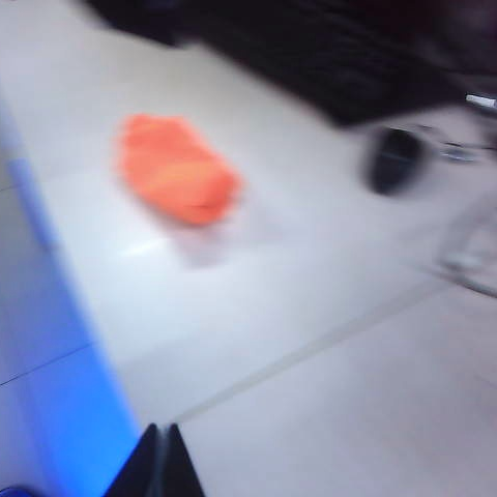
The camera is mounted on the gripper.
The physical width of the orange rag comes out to 0.088 m.
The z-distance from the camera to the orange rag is 0.503 m.
